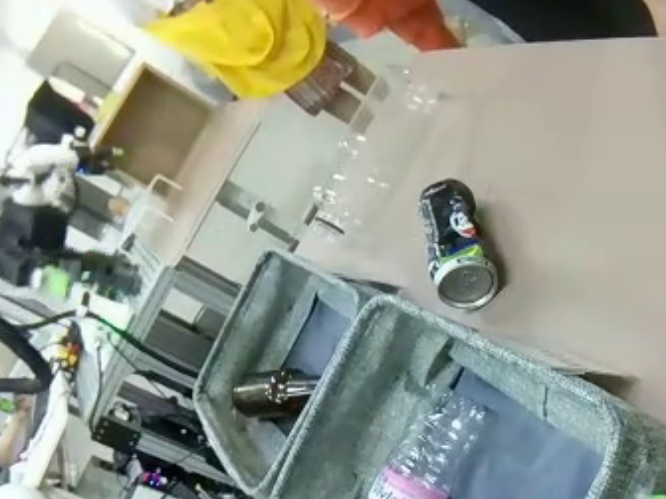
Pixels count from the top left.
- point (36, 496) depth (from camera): 76.1 cm
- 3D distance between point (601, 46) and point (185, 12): 184.8 cm
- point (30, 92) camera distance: 473.0 cm
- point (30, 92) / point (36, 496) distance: 457.7 cm
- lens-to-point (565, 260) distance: 57.4 cm
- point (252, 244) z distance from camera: 218.6 cm
